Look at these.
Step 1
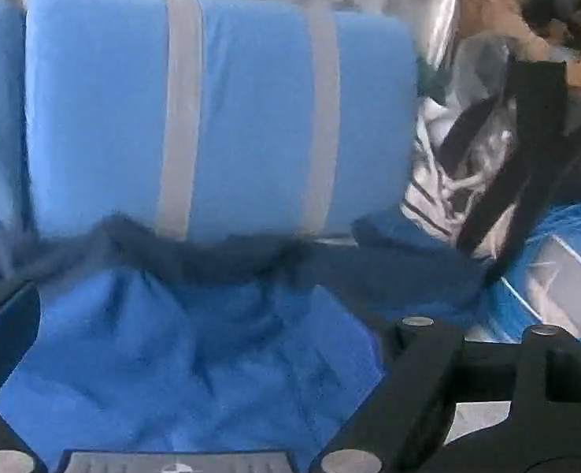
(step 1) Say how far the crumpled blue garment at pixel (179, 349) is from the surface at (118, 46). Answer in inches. 13.9 in
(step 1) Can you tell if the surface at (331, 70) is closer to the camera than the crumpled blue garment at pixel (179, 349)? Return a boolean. False
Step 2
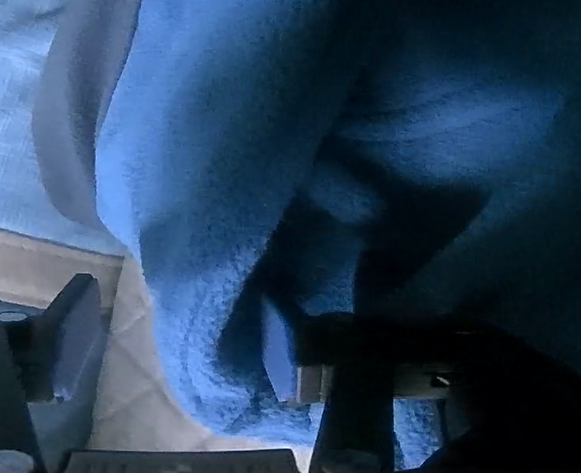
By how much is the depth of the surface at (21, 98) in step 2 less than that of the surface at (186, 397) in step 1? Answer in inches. 10.5 in
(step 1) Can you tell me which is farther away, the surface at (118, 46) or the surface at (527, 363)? The surface at (118, 46)
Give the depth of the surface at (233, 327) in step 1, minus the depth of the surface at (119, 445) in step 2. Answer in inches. 13.0 in
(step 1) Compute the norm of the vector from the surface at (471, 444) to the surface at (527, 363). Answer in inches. 1.1 in
